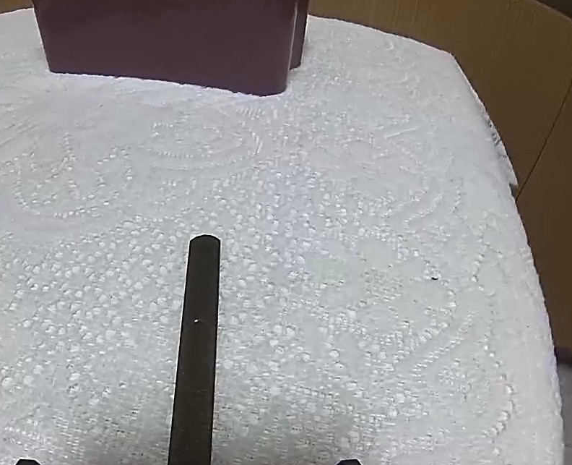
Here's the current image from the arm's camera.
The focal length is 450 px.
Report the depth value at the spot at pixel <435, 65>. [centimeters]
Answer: It's 38.0 centimeters away.
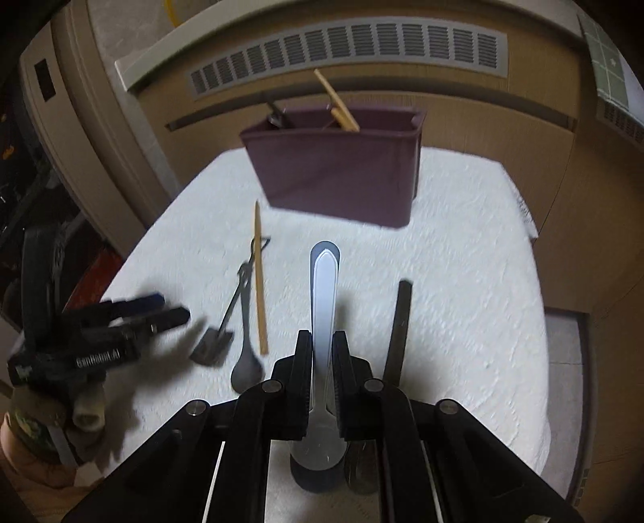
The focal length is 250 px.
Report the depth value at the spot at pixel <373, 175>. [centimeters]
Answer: It's 20.6 centimeters away.
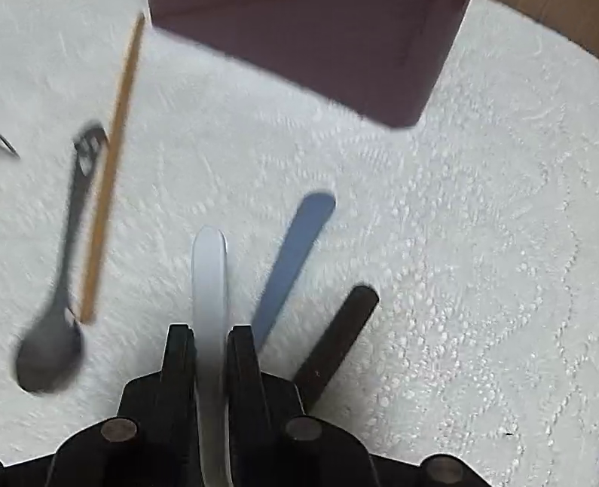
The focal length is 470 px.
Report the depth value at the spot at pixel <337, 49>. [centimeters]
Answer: It's 21.5 centimeters away.
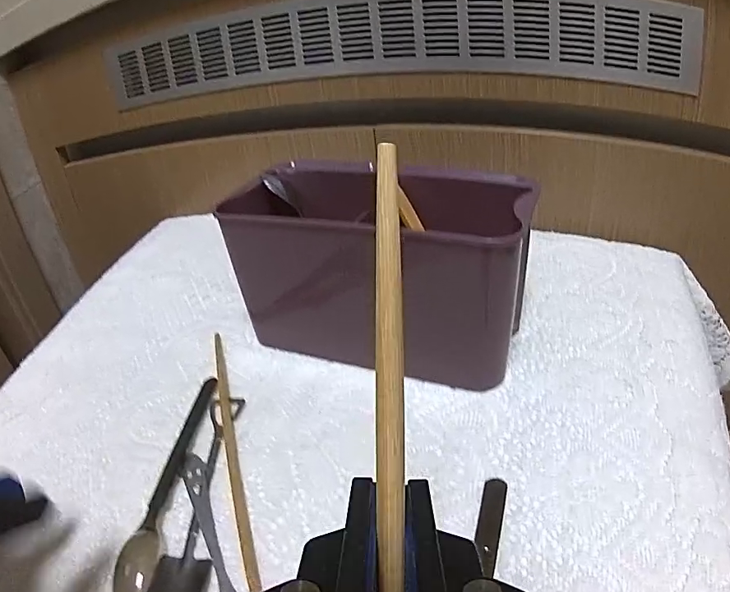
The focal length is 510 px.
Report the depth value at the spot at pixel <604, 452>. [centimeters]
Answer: It's 24.7 centimeters away.
